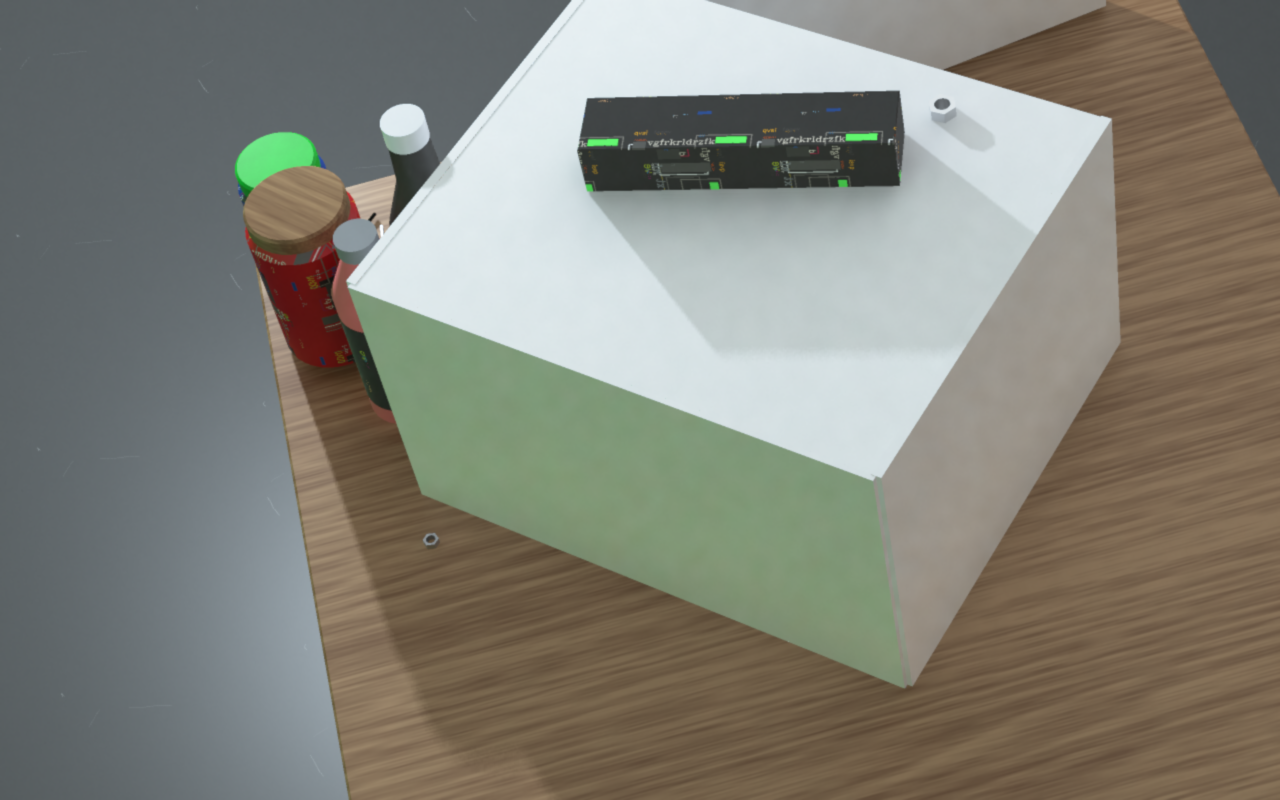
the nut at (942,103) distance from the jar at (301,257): 0.46 meters
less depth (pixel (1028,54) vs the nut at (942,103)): the nut at (942,103)
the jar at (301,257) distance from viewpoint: 1.94 meters
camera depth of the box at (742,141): 1.75 meters
